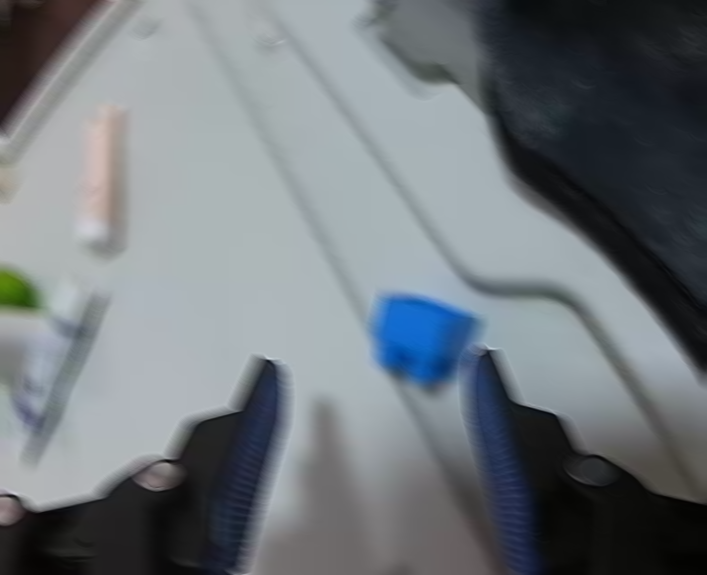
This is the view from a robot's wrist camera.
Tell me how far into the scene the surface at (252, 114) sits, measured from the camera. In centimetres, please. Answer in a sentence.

The surface at (252, 114) has a depth from the camera of 20.3 cm.

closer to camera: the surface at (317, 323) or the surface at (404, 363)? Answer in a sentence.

In the depth comparison of the surface at (317, 323) and the surface at (404, 363), the closer one is the surface at (404, 363).

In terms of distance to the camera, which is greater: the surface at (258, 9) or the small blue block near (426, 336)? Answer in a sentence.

Given the surface at (258, 9) and the small blue block near (426, 336), the farther one from the lens is the surface at (258, 9).

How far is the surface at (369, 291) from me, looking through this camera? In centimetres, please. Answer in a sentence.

Seen from the camera, the surface at (369, 291) lies at a depth of 15.8 cm.

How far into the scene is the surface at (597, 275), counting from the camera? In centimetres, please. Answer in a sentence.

Along the camera's viewing axis, the surface at (597, 275) is 11.7 cm out.

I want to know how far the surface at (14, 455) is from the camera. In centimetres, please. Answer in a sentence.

Measured from the camera, the surface at (14, 455) is 25.1 cm away.

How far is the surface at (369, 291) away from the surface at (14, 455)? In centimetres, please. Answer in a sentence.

The surface at (369, 291) and the surface at (14, 455) are 23.3 cm apart.

